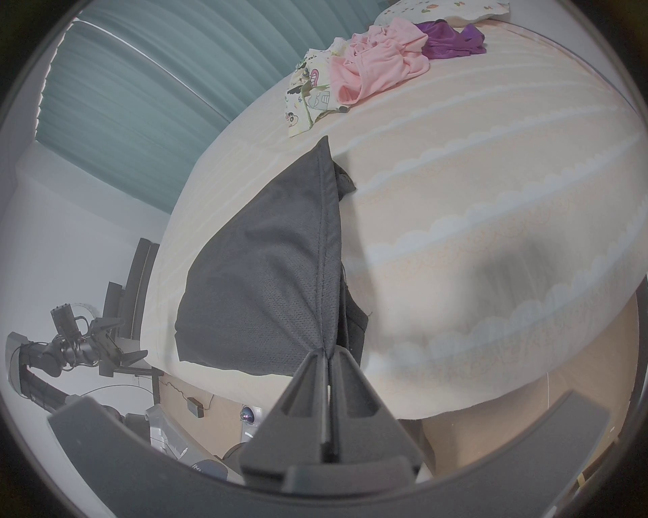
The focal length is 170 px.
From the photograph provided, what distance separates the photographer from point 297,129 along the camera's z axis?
279 millimetres

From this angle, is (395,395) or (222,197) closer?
(395,395)

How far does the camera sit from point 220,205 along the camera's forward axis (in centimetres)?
35.4

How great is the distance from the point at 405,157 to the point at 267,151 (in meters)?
0.29

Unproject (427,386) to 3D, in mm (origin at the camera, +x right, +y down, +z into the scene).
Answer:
(68, 83, 88)

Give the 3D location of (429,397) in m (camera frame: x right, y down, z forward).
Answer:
(0.070, 0.091, 0.086)

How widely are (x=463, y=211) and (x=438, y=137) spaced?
0.09 m

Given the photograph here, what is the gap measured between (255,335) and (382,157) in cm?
21.3

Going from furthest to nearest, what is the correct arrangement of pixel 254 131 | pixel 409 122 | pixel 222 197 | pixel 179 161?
1. pixel 179 161
2. pixel 254 131
3. pixel 222 197
4. pixel 409 122

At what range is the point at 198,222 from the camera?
41.5 cm

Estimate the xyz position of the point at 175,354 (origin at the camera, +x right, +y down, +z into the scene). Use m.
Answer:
(-0.316, 0.202, 0.275)

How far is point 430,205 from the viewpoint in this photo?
0.402 ft

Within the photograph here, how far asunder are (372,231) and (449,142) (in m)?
0.12

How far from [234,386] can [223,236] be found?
7.78 inches

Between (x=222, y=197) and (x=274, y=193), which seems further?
(x=222, y=197)

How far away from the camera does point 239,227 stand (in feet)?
0.67

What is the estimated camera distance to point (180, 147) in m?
1.22

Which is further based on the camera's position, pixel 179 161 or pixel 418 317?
pixel 179 161

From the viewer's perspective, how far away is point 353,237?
0.495 feet

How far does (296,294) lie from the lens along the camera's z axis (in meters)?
0.13

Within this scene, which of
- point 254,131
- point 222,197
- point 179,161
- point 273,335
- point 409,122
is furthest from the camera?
point 179,161

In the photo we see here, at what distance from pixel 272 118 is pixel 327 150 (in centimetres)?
41.1

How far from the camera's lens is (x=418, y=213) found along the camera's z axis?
0.13 meters
